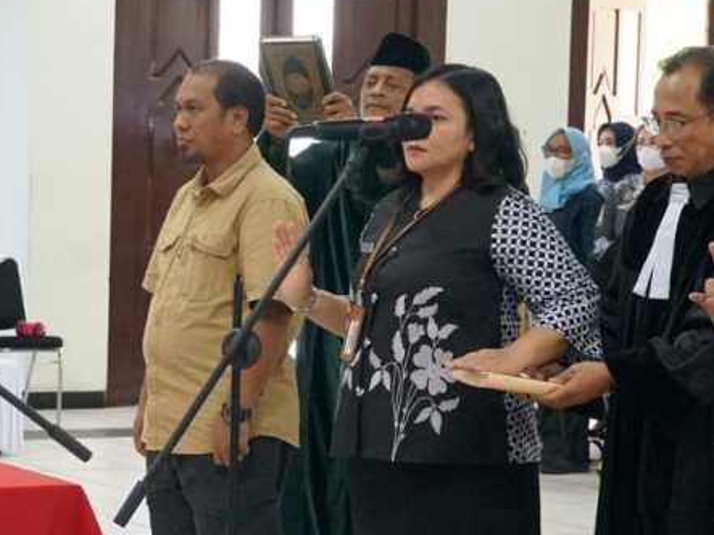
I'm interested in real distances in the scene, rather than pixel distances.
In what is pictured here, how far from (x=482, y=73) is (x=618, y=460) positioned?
0.83 metres

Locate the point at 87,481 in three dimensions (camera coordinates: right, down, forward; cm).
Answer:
(-119, 95, 937)

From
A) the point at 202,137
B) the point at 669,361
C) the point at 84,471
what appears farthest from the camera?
the point at 84,471

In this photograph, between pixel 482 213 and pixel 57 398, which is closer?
pixel 482 213

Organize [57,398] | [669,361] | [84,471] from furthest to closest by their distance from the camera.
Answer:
[57,398] → [84,471] → [669,361]

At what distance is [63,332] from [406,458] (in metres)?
7.75

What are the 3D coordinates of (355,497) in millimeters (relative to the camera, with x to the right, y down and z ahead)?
(-3, 471, 4370)

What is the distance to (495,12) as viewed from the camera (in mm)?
12664

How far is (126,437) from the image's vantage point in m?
10.8

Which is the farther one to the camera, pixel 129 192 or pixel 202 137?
pixel 129 192

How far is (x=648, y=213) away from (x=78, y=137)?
7726mm

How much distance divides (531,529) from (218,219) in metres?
1.12

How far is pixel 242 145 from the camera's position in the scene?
16.5 ft

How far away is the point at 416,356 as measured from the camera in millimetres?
4189

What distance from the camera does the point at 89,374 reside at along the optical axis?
1192 cm

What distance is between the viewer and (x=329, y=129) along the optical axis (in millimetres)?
3321

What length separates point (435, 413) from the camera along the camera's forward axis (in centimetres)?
415

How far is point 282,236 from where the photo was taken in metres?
4.66

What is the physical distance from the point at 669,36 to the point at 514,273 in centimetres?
1016

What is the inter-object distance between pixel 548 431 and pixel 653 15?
4396 mm

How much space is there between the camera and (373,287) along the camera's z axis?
14.1ft

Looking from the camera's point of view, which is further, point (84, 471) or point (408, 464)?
point (84, 471)

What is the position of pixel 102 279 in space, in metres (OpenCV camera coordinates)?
(-1.42, 0.07, 11.84)
